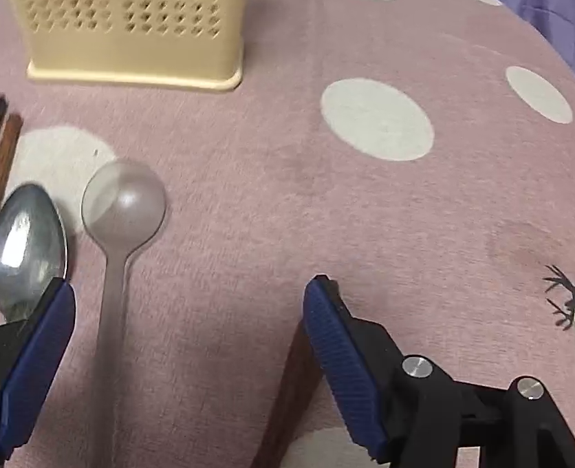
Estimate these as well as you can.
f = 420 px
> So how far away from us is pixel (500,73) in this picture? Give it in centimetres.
approx. 30.2 cm
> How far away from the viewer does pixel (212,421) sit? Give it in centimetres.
approx. 13.8 cm
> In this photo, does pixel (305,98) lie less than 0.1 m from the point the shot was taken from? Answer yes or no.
no
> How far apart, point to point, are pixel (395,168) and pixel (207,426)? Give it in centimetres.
approx. 15.5 cm
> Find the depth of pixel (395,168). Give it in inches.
approx. 8.6 in
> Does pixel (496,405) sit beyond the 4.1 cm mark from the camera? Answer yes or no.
yes
